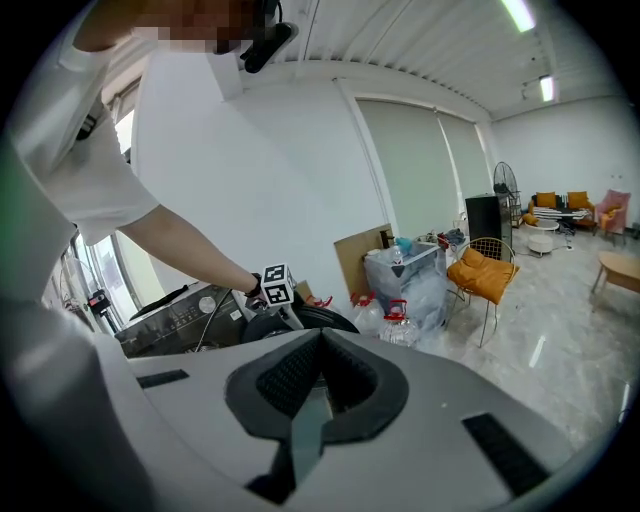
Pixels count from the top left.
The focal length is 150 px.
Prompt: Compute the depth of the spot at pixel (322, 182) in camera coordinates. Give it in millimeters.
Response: 1261 mm

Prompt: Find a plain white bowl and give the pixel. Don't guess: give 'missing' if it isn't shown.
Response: missing

